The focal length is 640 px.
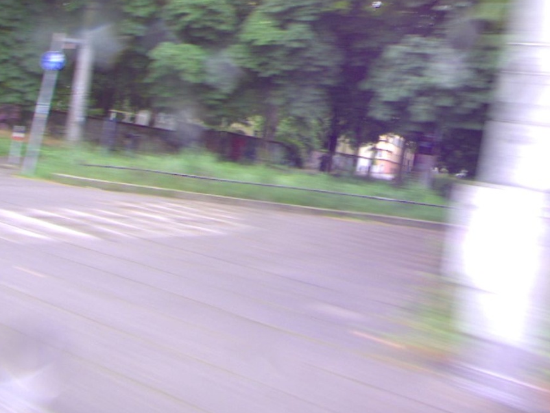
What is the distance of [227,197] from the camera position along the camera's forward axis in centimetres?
1385

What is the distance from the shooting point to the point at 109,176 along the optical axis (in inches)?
563

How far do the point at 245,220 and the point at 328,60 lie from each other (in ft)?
41.1

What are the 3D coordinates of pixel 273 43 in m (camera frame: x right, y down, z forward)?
(-0.02, -5.35, 21.89)

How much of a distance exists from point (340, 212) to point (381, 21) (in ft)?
42.1

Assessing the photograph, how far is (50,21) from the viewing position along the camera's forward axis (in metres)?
24.9

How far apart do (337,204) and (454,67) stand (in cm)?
672

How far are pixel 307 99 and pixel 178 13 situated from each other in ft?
17.3

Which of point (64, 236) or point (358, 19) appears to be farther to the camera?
point (358, 19)

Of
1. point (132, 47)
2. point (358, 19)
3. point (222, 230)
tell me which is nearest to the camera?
point (222, 230)

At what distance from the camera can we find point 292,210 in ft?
44.2

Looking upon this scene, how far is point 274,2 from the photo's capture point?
2207 centimetres

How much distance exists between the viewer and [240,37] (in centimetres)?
2309

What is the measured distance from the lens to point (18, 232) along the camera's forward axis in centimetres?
783

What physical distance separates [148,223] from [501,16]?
5647 millimetres

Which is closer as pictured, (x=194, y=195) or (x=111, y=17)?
(x=194, y=195)

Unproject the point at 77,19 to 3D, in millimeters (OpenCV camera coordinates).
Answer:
(-7454, -6985, 26227)

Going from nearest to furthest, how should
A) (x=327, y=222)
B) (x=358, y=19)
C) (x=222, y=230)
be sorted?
(x=222, y=230) → (x=327, y=222) → (x=358, y=19)

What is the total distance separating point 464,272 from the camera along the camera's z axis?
18.0 ft

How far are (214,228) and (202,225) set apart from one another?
1.13ft

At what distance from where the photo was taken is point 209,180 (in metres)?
14.4

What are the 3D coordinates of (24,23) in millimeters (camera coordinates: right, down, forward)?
(-8656, -6283, 24419)

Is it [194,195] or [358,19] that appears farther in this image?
[358,19]
